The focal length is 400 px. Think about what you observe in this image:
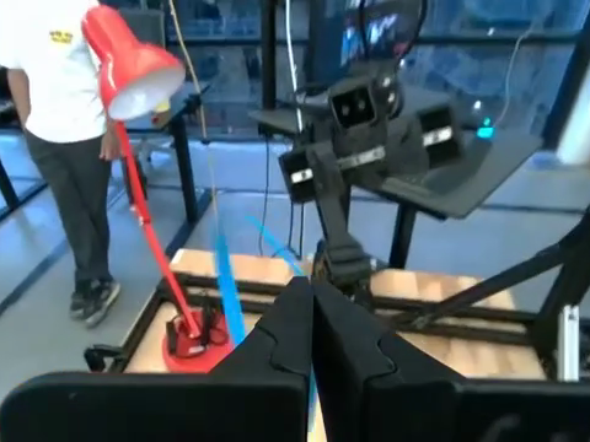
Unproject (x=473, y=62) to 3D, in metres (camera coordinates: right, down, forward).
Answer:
(1.307, -1.169, 3.011)

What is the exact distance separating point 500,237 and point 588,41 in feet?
5.148

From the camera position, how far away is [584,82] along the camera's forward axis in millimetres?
2933

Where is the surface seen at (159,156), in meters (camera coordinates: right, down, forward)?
(-1.154, -0.546, 3.299)

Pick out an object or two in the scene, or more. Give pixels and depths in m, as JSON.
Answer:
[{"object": "person", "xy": [55, 74], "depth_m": 1.320}]

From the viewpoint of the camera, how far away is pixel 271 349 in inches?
2.60

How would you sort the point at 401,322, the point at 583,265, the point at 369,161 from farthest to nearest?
the point at 401,322, the point at 583,265, the point at 369,161

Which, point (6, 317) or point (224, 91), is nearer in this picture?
point (6, 317)

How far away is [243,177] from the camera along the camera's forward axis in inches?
118.46

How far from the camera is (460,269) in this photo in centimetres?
221.7

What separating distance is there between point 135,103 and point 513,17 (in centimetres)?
314.1

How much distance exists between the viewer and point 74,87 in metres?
1.348

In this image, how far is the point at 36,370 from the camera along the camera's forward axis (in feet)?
5.316

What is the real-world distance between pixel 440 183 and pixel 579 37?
8.729 feet

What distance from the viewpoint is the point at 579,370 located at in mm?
675

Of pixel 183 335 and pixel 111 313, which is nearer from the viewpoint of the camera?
pixel 183 335

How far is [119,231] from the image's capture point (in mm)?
2462

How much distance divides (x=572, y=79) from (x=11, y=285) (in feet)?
12.734
